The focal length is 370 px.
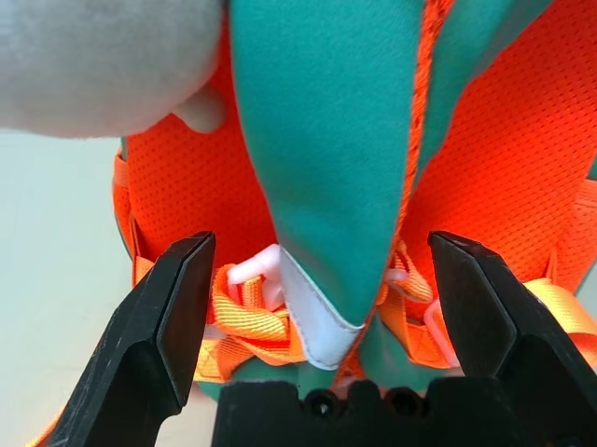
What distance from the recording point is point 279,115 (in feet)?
0.270

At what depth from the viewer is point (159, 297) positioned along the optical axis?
85 mm

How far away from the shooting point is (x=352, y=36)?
7.2 centimetres

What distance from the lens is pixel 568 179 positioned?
0.151 m

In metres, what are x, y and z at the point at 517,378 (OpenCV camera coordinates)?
(0.047, 0.033, 0.076)

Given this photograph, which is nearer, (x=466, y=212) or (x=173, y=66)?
(x=173, y=66)

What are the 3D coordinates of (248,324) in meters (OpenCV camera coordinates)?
(-0.014, 0.032, 0.117)

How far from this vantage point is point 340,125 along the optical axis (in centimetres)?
7.8

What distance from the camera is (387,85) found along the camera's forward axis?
7.4cm

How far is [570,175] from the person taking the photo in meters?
0.151

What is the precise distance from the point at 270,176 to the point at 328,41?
0.112 feet

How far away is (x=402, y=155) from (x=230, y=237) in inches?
3.67

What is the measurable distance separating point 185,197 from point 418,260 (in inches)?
4.07

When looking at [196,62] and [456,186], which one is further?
[456,186]

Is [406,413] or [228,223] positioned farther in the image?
[228,223]

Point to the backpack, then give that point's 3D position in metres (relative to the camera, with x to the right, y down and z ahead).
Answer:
(326, 140), at (0.007, -0.018, 0.081)

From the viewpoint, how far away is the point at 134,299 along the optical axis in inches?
3.33
